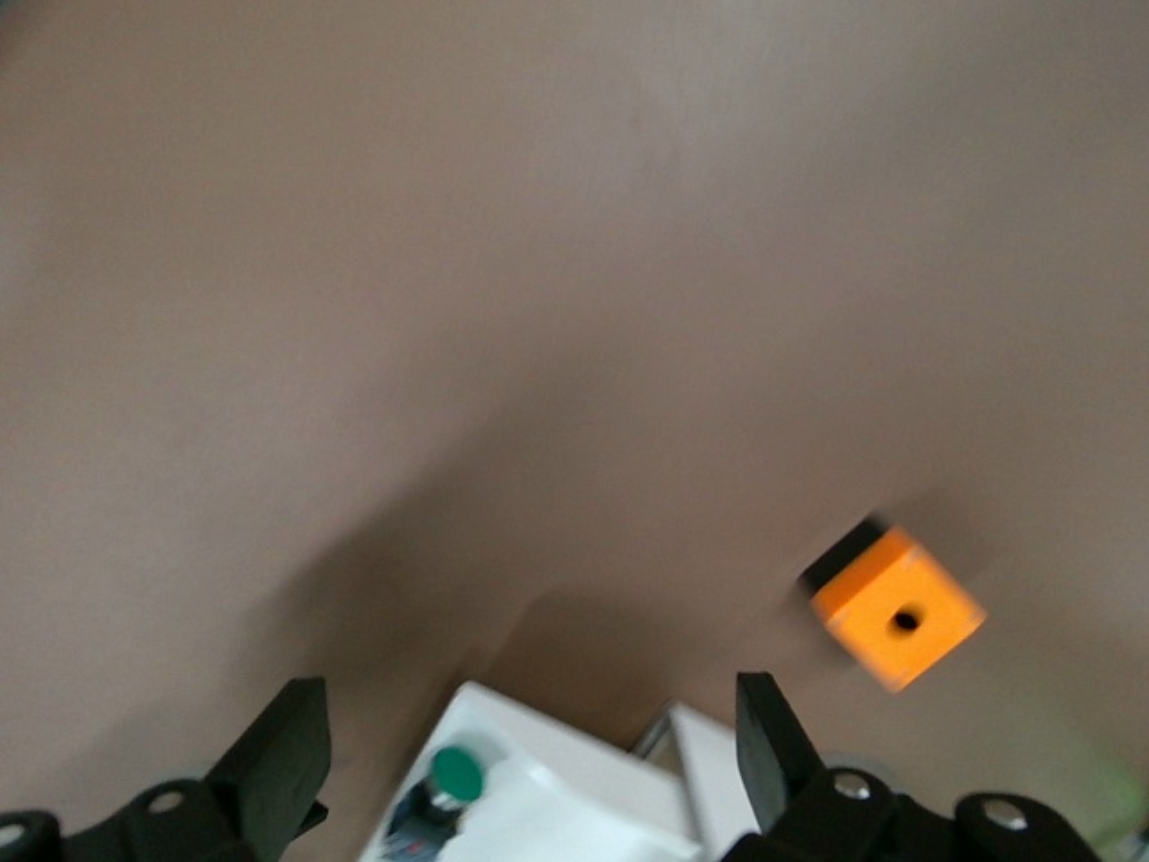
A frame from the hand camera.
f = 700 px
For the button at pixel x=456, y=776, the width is 37mm.
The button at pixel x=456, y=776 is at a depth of 467mm.
